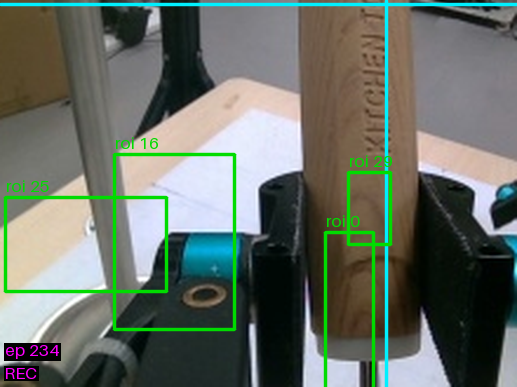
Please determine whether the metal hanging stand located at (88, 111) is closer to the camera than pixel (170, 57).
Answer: Yes.
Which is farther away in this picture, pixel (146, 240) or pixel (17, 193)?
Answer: pixel (17, 193)
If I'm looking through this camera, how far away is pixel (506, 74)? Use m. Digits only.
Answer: 2.478
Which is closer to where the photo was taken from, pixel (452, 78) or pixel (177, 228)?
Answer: pixel (177, 228)
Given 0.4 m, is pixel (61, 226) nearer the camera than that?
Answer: No.
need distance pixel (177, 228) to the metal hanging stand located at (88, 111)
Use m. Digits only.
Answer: 0.261
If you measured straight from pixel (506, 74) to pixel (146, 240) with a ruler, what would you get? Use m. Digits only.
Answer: 2.512
